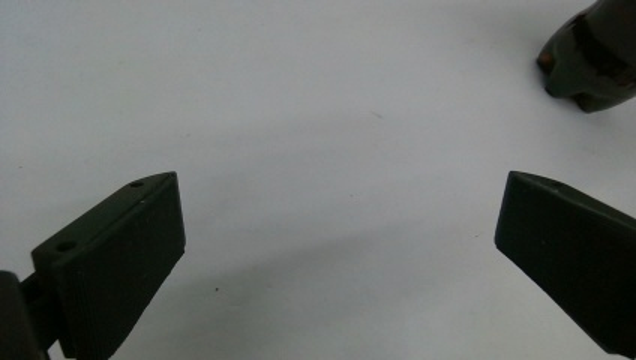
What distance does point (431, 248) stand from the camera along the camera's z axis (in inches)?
5.99

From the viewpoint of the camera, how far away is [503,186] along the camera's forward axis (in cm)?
17.6

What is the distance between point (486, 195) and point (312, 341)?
0.115 m

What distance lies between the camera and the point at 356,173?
159 millimetres

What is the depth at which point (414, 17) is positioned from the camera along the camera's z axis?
21.6 cm

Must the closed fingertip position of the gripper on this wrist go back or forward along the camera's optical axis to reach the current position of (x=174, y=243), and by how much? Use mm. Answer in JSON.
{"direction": "back", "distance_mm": 24}

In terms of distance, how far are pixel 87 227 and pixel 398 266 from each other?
0.389 feet

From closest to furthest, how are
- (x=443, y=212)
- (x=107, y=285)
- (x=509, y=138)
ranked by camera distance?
1. (x=107, y=285)
2. (x=443, y=212)
3. (x=509, y=138)

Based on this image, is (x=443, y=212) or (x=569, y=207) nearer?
(x=569, y=207)

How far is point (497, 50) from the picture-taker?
0.726ft

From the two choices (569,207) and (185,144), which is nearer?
(569,207)

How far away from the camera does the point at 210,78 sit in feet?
0.529

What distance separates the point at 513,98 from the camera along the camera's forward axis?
206mm

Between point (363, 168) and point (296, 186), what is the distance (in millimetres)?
36

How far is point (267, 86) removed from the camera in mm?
167

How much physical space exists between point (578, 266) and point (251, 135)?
5.05 inches

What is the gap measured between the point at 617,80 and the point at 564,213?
0.180 meters

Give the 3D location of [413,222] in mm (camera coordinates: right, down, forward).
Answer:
(45, 20, 155)

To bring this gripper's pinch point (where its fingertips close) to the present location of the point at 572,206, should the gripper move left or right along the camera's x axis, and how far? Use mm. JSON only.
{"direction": "right", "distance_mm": 47}

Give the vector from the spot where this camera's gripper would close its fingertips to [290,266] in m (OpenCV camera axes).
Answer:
(-0.021, 0.034, 0.023)

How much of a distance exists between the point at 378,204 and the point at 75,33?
0.166 metres

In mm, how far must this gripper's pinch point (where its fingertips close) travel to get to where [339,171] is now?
46

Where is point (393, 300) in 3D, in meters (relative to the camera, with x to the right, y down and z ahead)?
(0.032, 0.051, 0.139)

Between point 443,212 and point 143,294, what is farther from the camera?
point 443,212

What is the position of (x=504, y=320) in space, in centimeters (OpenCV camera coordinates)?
(8.5, 6.3, 14.7)

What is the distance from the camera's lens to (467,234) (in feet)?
0.523

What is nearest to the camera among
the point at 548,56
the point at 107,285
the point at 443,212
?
the point at 107,285
